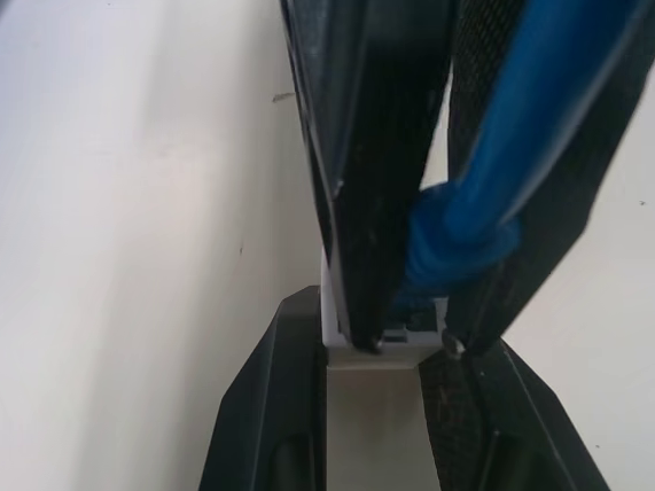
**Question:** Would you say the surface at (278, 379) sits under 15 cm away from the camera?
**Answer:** yes

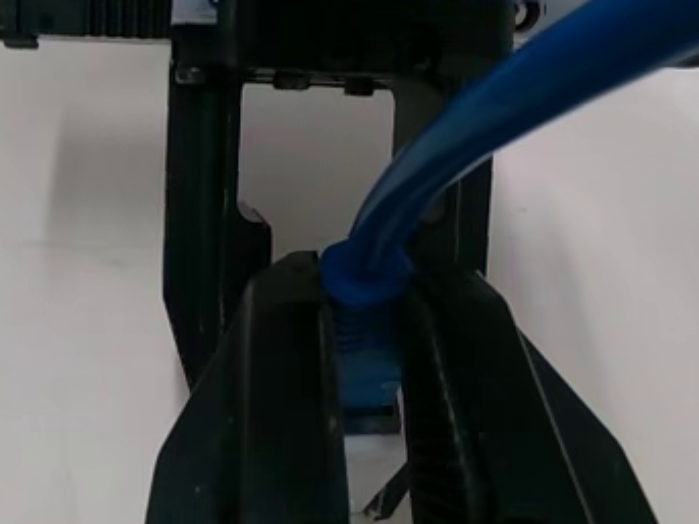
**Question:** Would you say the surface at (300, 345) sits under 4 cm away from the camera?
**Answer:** no

